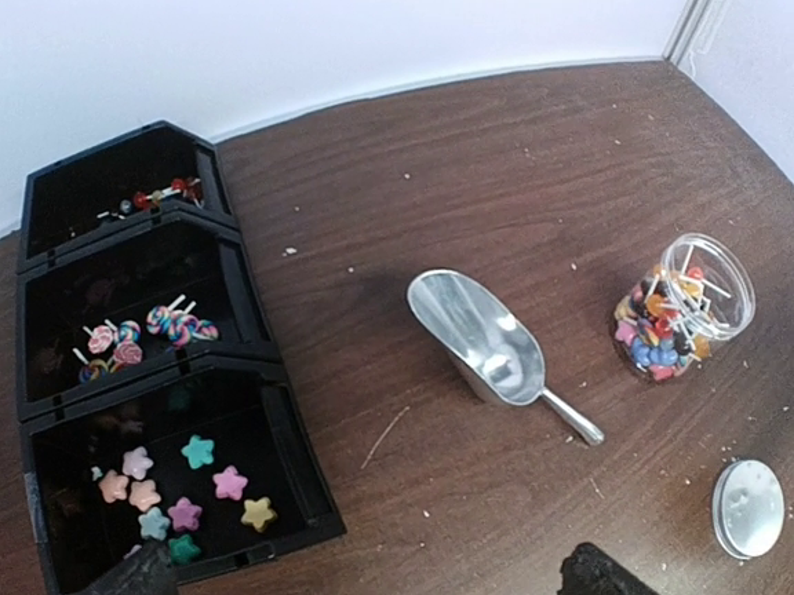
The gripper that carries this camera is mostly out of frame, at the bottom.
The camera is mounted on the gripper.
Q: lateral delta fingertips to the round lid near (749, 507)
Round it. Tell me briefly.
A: Close to 32 centimetres to the right.
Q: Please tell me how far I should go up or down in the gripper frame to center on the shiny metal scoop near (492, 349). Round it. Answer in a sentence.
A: It's 5 centimetres down.
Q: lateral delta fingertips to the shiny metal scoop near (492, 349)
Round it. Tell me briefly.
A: Close to 9 centimetres to the right.
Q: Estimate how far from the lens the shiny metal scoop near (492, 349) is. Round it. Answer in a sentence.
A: It's roughly 32 centimetres from the lens.
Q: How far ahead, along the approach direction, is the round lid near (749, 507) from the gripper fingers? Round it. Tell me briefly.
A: 13 centimetres more.
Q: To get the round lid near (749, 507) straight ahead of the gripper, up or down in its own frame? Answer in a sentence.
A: It's down in the gripper's frame.
